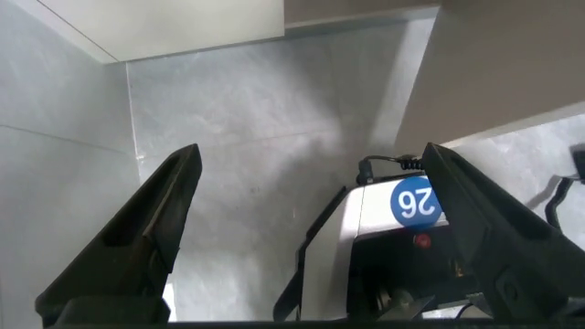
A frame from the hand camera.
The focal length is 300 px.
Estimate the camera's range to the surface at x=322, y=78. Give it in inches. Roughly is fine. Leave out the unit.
32

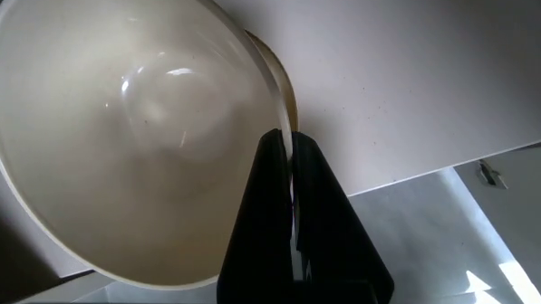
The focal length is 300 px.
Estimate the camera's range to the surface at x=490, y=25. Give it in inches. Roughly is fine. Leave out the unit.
6

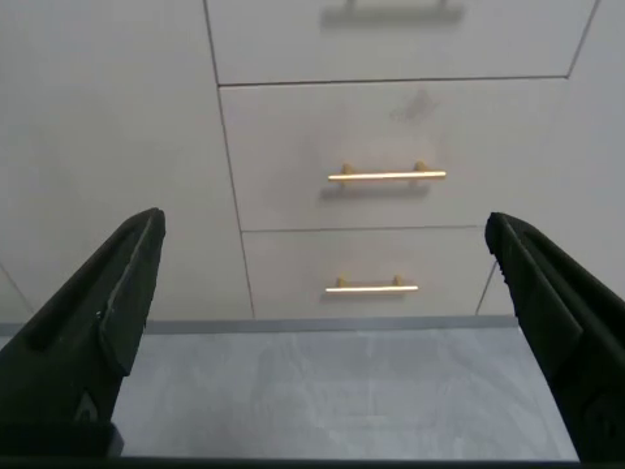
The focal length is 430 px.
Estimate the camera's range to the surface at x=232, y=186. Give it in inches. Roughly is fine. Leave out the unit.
25

